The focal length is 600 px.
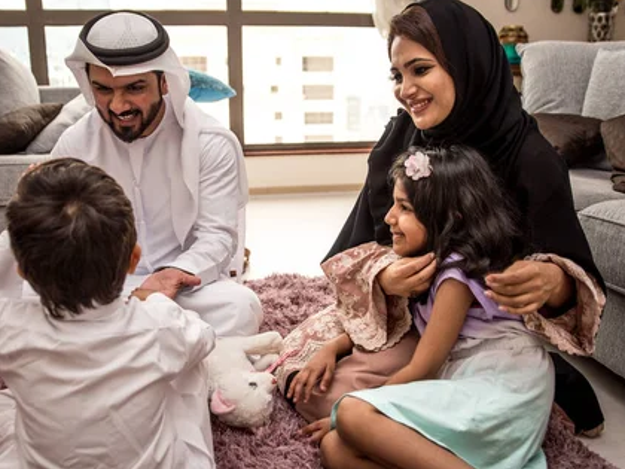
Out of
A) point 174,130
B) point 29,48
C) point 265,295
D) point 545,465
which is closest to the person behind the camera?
point 545,465

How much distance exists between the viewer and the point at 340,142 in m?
5.10

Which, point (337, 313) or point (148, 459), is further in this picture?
point (337, 313)

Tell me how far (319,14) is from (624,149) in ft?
10.8

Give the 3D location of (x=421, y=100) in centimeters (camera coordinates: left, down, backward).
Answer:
(-25, -31, -139)

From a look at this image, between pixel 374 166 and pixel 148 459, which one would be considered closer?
pixel 148 459

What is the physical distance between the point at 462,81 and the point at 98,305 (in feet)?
3.00

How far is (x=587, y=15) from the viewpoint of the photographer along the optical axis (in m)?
5.03

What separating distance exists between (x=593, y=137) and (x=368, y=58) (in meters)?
3.03

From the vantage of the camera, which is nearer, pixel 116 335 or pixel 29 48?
pixel 116 335

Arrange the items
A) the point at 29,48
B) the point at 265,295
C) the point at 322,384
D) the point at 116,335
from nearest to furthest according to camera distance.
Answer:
the point at 116,335, the point at 322,384, the point at 265,295, the point at 29,48

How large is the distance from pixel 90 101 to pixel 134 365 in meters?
1.03

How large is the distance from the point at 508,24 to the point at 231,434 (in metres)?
4.45

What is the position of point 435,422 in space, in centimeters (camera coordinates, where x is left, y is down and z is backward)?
(-23, 35, -114)

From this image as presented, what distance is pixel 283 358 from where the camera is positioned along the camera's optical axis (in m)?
1.62

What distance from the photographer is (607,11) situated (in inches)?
191

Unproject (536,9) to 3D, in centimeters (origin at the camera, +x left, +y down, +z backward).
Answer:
(-182, -182, -494)

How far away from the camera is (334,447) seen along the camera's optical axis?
1269 millimetres

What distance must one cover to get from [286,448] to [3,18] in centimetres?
417

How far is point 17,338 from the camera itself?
3.29ft

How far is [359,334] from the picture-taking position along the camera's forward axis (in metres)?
1.49

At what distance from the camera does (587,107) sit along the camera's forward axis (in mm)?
2709

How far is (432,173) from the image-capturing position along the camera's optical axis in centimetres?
129
